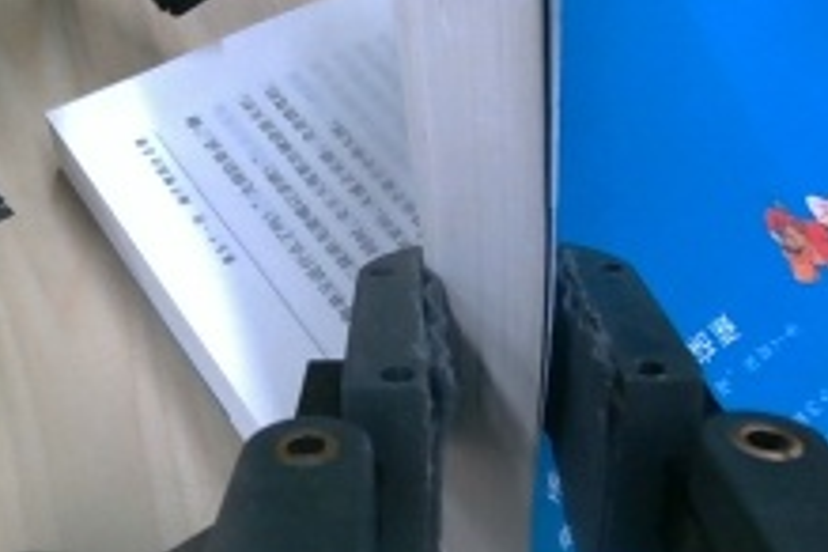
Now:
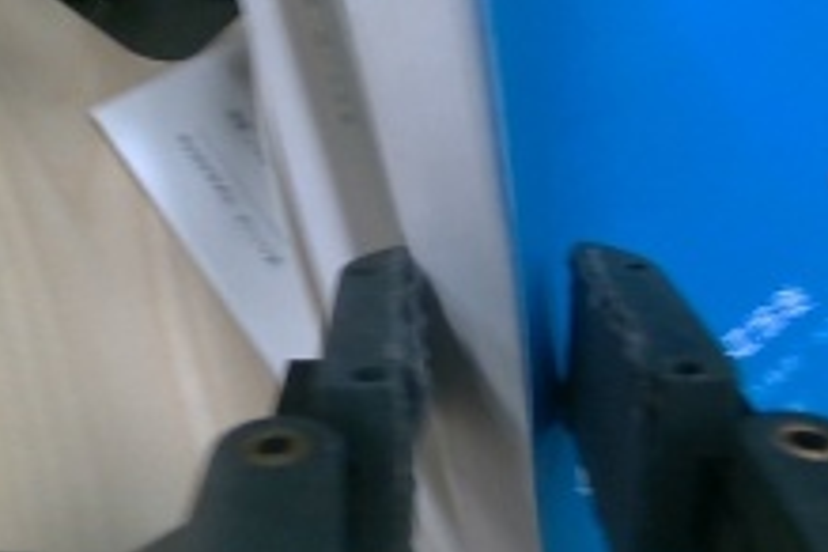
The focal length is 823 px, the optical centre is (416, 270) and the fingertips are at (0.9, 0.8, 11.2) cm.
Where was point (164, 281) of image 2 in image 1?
[112, 308]
